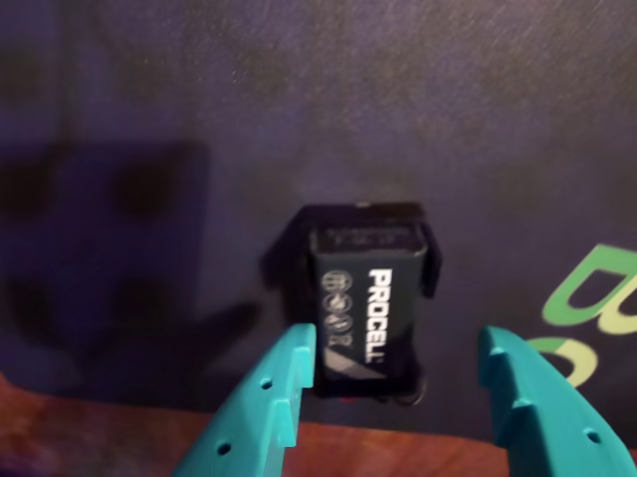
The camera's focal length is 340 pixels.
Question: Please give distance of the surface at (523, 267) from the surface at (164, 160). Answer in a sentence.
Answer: The surface at (523, 267) and the surface at (164, 160) sit about 143 mm from each other.

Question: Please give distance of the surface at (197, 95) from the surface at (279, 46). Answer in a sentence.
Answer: The surface at (197, 95) and the surface at (279, 46) sit about 30 mm from each other.

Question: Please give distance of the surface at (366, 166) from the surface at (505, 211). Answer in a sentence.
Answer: The surface at (366, 166) and the surface at (505, 211) sit about 54 mm from each other.

